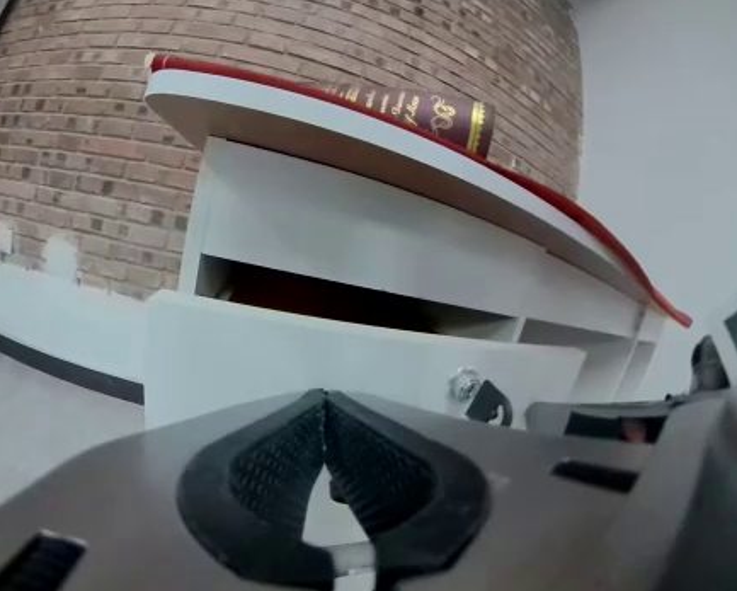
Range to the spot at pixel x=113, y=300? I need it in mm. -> 550 mm
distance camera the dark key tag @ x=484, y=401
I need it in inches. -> 5.5 in
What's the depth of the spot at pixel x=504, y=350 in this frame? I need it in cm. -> 15.5 cm
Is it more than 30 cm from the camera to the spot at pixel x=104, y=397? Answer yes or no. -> yes
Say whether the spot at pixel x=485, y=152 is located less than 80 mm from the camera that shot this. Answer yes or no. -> no
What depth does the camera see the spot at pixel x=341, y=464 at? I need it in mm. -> 101 mm
